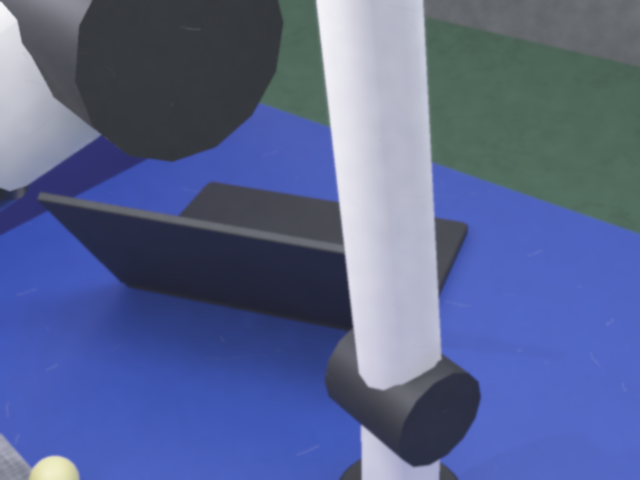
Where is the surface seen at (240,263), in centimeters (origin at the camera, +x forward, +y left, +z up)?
(95.8, 7.1, -2.1)

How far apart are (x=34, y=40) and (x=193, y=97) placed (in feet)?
0.18

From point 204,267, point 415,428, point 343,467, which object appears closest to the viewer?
point 415,428

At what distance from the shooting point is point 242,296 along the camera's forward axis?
1051 mm

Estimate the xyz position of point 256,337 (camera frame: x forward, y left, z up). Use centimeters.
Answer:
(105.2, 6.3, -9.6)

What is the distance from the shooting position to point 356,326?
721 mm

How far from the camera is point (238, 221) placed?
1.21 meters

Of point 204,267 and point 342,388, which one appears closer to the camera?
point 342,388

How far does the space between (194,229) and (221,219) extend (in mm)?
311

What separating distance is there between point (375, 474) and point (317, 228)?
0.45m

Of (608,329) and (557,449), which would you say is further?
(608,329)

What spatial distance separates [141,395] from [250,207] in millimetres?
324

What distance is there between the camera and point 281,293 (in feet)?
3.31

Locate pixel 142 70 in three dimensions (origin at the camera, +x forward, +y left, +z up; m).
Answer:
(0.336, 0.056, 0.053)

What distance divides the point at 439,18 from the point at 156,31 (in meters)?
3.72

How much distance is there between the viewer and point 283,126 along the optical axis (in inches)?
56.69

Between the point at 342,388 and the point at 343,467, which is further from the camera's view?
the point at 343,467

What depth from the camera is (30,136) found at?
1.194ft

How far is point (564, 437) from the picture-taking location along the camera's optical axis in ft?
3.03

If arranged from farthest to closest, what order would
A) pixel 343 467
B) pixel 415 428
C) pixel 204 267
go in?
1. pixel 204 267
2. pixel 343 467
3. pixel 415 428

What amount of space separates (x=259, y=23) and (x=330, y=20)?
230 mm

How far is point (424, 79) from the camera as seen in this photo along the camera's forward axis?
61.3 cm

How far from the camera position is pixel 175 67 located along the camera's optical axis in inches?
13.52
